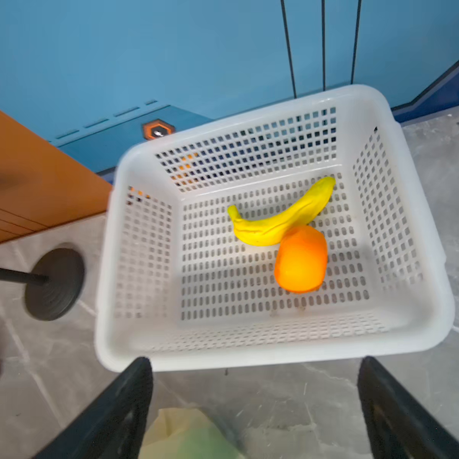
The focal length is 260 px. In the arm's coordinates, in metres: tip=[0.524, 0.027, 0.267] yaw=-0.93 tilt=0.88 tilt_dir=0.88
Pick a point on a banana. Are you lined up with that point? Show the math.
Banana: pixel (284, 218)
Where the gripper would land if it went straight down: (296, 346)
Error right in the image: about -0.012 m
Error up in the image: about 0.139 m
Image right, in the arm's axes = (cos(yaw), sin(yaw)) = (cos(-0.93), sin(-0.93)) = (0.598, -0.802)
Image up, in the arm's axes = (-sin(yaw), cos(yaw)) = (0.802, 0.598)
Move = error right * image right + error up * image up = -0.012 * (0.598, -0.802) + 0.139 * (0.802, 0.598) = (0.104, 0.093) m
New position = tip + move = (0.524, 0.027) + (0.104, 0.093) = (0.628, 0.120) m
Length of the move = sqrt(0.104^2 + 0.093^2) = 0.140 m
Lined up (within 0.02 m)? 0.140 >= 0.02, so no
